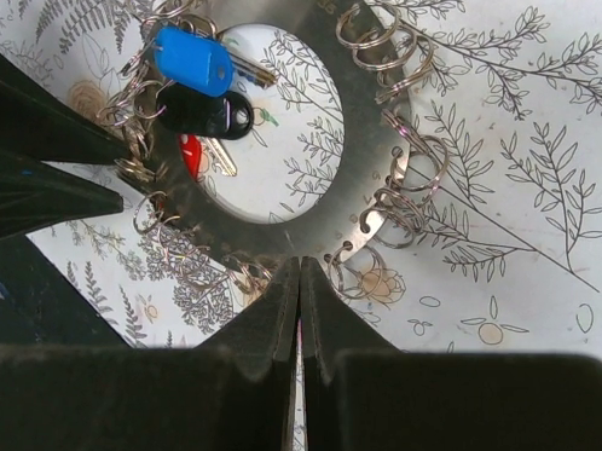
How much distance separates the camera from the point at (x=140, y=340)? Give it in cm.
29.3 centimeters
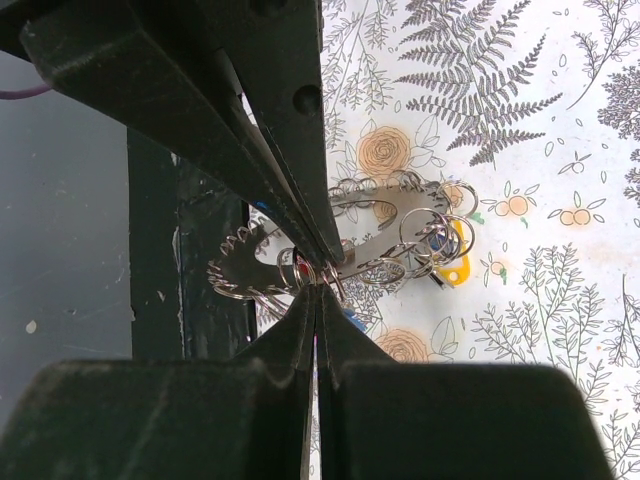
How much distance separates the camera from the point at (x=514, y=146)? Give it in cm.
25.8 centimeters
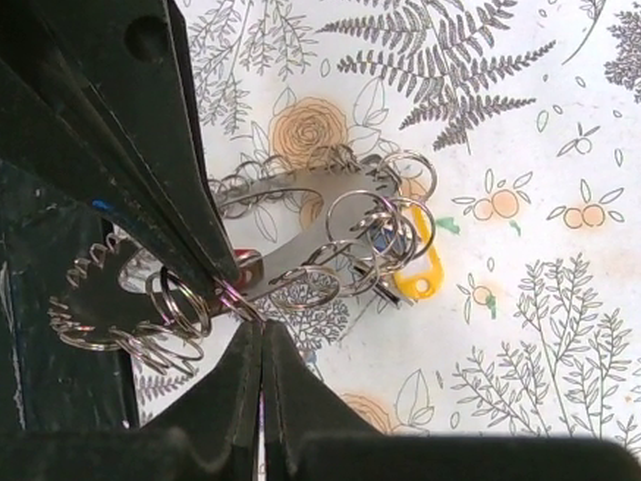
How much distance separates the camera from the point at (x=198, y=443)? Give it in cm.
7.1 centimeters
